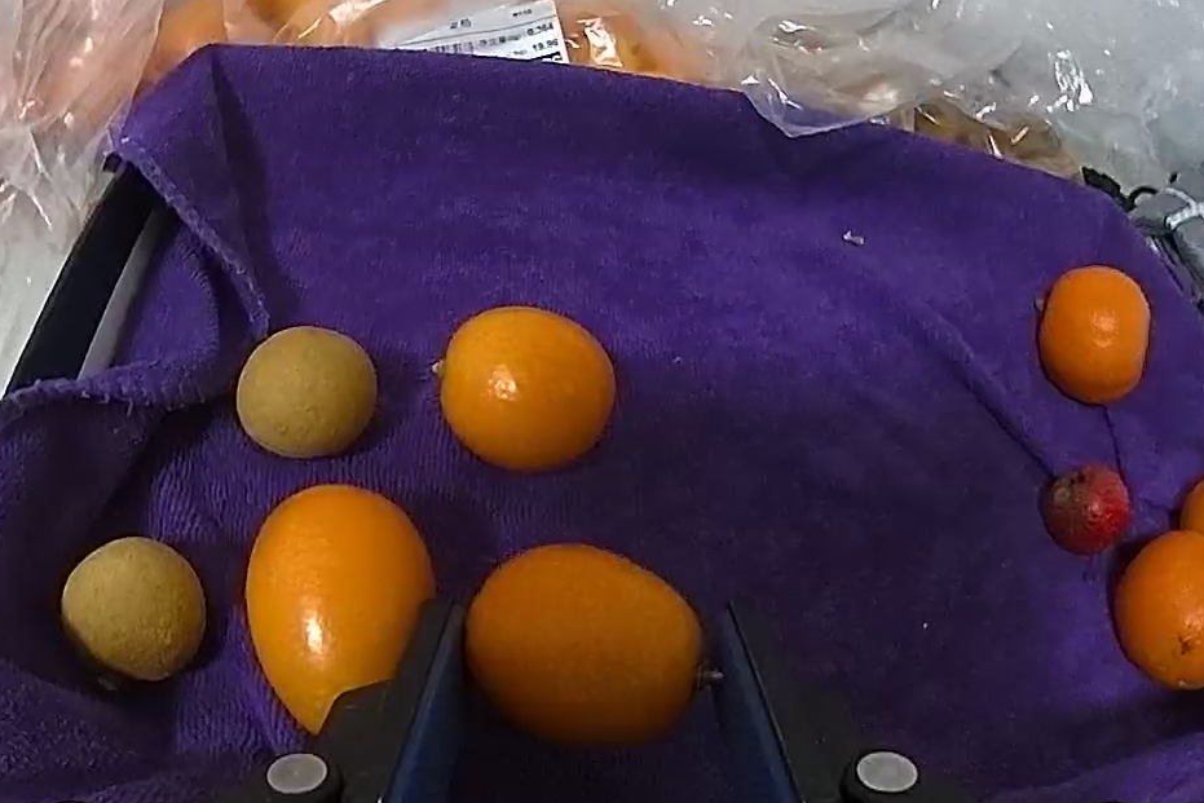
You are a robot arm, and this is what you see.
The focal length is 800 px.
Operator: Towing the small red fruit at pixel <1088, 508> and the oval kumquat away from the lens together, is the small red fruit at pixel <1088, 508> the trailing one?
Robot: no
Operator: If this camera image were flipped horizontally once, which side of the small red fruit at pixel <1088, 508> would the oval kumquat be on: right or left?
Robot: right
Operator: Suppose a calibration error shifted a marker from the oval kumquat to the small red fruit at pixel <1088, 508>. In which direction is the shift, right or left?
Robot: right
Operator: A gripper starting at the camera moves straight at a fixed speed. Which of the small red fruit at pixel <1088, 508> or the oval kumquat takes more time to reach?
Robot: the small red fruit
